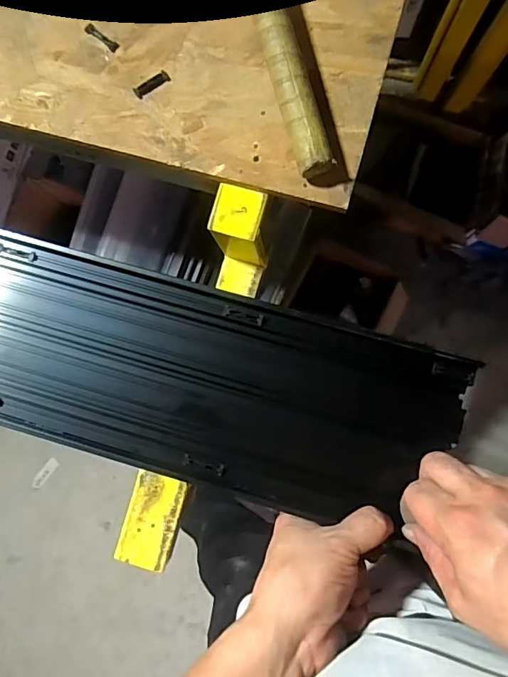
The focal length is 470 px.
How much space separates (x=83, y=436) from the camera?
375 millimetres

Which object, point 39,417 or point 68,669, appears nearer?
point 39,417

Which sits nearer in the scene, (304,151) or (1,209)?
(304,151)

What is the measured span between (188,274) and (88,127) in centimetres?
41.1

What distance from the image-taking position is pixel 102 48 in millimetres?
412

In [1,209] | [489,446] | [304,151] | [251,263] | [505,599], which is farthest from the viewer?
[489,446]

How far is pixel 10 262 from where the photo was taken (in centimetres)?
40.0

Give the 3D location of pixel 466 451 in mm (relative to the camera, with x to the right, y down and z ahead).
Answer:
(571, 305, 1259)

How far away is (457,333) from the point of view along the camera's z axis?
128.7 cm

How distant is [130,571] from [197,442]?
1154 mm

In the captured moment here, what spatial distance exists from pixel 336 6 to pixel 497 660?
501 mm

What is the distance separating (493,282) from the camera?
50.73 inches

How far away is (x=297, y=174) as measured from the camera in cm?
39.2

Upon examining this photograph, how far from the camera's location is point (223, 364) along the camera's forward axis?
37.9 cm

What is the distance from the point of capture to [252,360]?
379mm

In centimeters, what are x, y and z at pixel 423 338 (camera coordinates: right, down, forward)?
(47.0, 0.1, 129.8)

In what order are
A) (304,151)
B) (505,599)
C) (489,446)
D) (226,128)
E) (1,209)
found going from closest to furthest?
(505,599)
(304,151)
(226,128)
(1,209)
(489,446)

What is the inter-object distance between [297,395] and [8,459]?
3.995 feet

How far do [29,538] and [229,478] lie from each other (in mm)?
1197

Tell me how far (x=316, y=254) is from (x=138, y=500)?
0.919 meters

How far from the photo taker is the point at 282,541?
336 mm

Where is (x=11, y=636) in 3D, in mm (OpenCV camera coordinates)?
(-675, 827, 1300)
